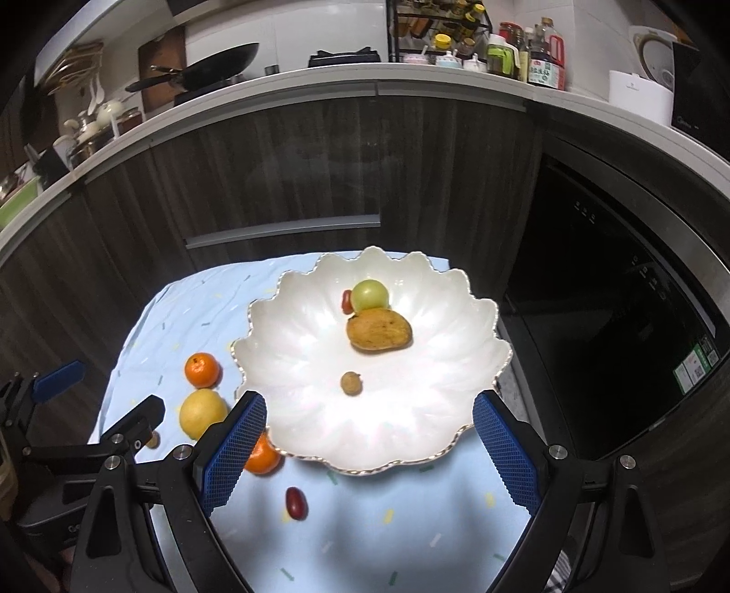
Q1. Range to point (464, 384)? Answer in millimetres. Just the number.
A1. 280

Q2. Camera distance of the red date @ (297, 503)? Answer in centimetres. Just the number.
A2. 20.9

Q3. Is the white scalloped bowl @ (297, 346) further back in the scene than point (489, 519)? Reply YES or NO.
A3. YES

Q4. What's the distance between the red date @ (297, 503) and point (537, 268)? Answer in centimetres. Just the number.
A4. 73.6

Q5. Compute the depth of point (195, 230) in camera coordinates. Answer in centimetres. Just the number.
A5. 68.3

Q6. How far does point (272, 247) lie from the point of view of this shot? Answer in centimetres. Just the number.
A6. 74.9

